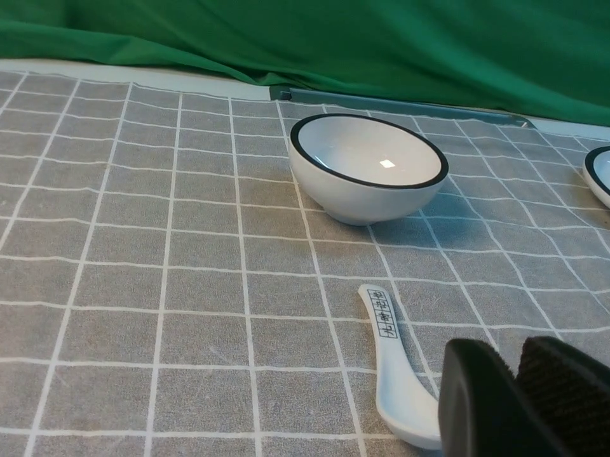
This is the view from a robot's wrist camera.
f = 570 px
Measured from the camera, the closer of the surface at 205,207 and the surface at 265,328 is the surface at 265,328.
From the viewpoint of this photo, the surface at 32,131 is 0.453 meters away.
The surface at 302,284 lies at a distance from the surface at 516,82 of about 0.443 meters.
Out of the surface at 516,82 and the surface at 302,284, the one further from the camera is the surface at 516,82.
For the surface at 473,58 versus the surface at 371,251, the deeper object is the surface at 473,58.
